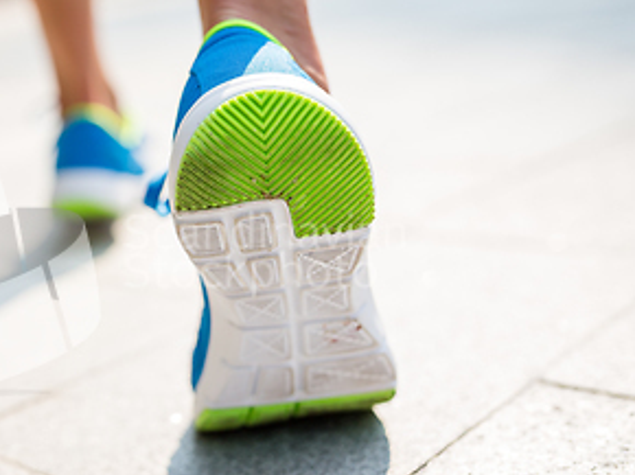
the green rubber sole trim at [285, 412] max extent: 99 millimetres
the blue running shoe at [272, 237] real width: 84 millimetres
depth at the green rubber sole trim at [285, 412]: 769 millimetres
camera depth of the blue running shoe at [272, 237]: 722 millimetres
